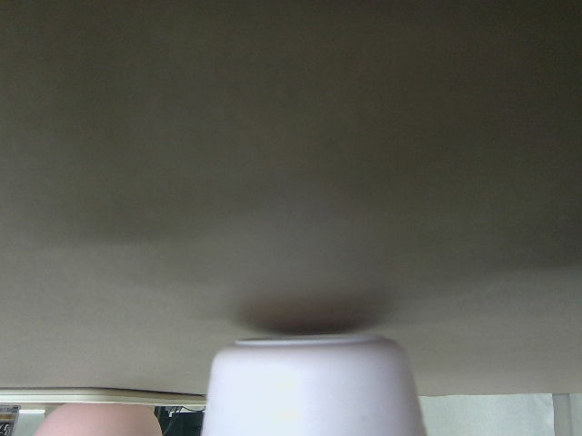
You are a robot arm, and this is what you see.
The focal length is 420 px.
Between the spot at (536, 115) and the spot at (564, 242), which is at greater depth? That's the spot at (564, 242).
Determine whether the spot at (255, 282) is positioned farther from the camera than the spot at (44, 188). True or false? true
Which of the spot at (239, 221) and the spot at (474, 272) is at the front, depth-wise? Looks like the spot at (239, 221).
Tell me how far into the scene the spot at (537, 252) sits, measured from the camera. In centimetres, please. 7.4 cm or so.
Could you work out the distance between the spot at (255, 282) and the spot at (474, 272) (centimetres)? About 4.5 cm apart.
